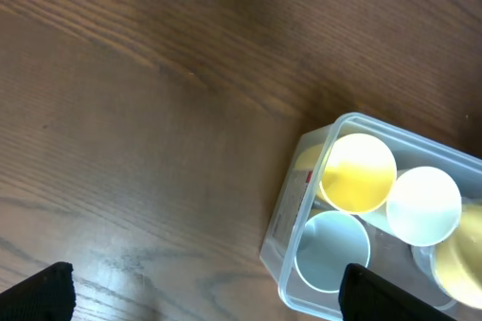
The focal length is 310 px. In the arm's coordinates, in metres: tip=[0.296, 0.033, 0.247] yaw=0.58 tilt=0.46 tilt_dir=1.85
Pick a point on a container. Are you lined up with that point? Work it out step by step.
Container: pixel (477, 175)
Going straight down, the gripper lands at: (167, 198)
Gap right in the image: about 0.310 m
Gap up in the image: about 0.029 m
Image right, in the arm's axes = (cos(yaw), sin(yaw)) = (cos(0.58), sin(0.58)) = (0.836, 0.548)
Image up, in the arm's axes = (-sin(yaw), cos(yaw)) = (-0.548, 0.836)
Move = gap right * image right + gap up * image up = 0.310 * (0.836, 0.548) + 0.029 * (-0.548, 0.836) = (0.243, 0.194) m
Target = tip + move = (0.296, 0.033) + (0.243, 0.194) = (0.539, 0.227) m
Length of the move = sqrt(0.243^2 + 0.194^2) = 0.311 m
Lined up (within 0.02 m)? 0.311 >= 0.02, so no
